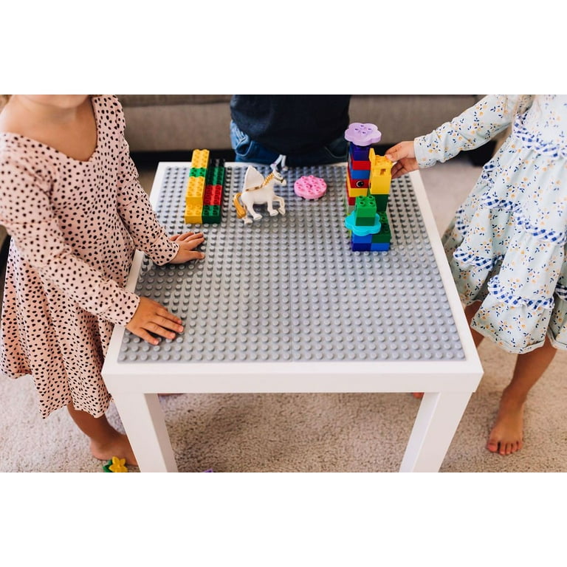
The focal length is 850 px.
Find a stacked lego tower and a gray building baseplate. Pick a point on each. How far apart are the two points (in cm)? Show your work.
Stacked lego tower: pixel (367, 190), depth: about 155.3 cm
Gray building baseplate: pixel (298, 283), depth: about 144.5 cm
Gap across the image: about 21.1 cm
Depth gap = 155.3 - 144.5 = 10.8 cm
Distance = sqrt(gap across the image^2 + depth gap^2) = sqrt(21.1^2 + 10.8^2) = 23.7 cm
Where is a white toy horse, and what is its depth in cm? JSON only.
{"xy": [258, 194], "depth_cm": 155.3}
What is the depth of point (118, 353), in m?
1.344
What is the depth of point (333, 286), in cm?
143.9
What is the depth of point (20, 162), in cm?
120.6
